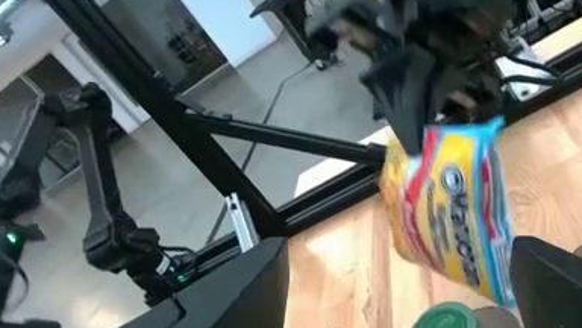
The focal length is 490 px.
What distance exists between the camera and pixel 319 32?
14.47 inches

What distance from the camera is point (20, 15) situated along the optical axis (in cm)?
520.0

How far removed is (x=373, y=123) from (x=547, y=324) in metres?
2.866

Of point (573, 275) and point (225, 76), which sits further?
point (225, 76)

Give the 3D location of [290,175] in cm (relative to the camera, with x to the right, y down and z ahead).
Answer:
(0.5, 7.2, 308.8)

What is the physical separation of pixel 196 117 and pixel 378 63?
346 mm

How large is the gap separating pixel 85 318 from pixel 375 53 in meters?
3.682

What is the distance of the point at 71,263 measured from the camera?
4807 millimetres

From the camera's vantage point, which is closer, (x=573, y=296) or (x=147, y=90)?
(x=573, y=296)

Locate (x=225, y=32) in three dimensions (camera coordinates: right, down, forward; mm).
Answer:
(-692, -1414, 5431)

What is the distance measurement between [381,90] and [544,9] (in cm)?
195.5

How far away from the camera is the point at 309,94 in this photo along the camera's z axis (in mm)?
4143

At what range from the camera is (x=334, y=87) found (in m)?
3.916

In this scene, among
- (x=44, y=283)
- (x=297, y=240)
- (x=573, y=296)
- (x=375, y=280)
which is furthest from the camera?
(x=44, y=283)

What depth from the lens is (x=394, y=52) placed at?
36.1 centimetres

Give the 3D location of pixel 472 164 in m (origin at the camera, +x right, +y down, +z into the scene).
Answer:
(0.114, 0.000, 0.296)

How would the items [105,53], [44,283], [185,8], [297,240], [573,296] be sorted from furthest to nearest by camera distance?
1. [185,8]
2. [44,283]
3. [297,240]
4. [105,53]
5. [573,296]

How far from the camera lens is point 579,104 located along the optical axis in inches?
21.26

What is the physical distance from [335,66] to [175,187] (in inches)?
69.52

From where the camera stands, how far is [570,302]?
3.02 inches

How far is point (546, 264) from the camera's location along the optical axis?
0.084m

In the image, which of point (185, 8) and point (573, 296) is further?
point (185, 8)

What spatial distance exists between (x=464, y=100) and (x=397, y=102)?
0.303ft
